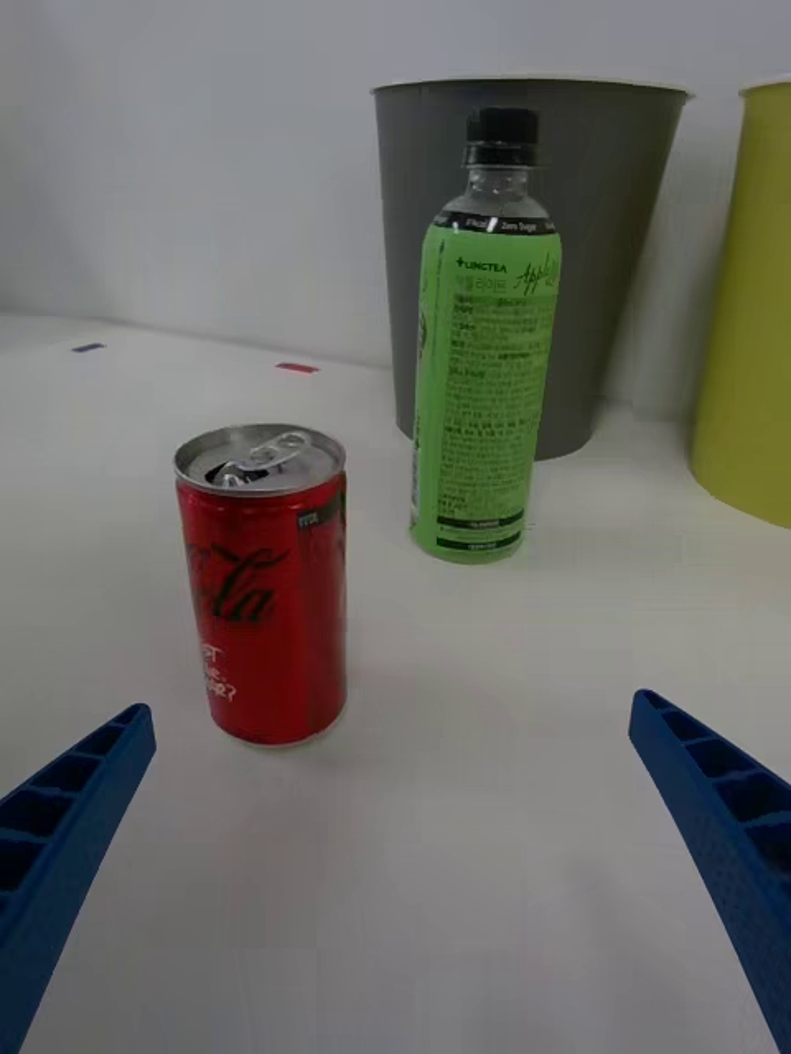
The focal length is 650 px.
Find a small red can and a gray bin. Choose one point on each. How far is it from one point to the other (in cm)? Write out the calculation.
Small red can: pixel (262, 606), depth ≈ 19.5 cm
Gray bin: pixel (610, 247), depth ≈ 39.1 cm
Gap in the image plane ≈ 26.0 cm
Depth gap = 39.1 − 19.5 = 19.6 cm
Straight-line distance = √(gap in the image plane² + depth gap²) = √(26.0² + 19.6²) = 32.6 cm
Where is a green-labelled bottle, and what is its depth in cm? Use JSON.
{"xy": [482, 338], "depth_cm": 28.0}
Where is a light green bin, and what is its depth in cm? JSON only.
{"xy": [750, 315], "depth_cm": 36.6}
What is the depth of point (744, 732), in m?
0.245
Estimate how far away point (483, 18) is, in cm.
48.3
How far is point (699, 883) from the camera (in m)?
0.191
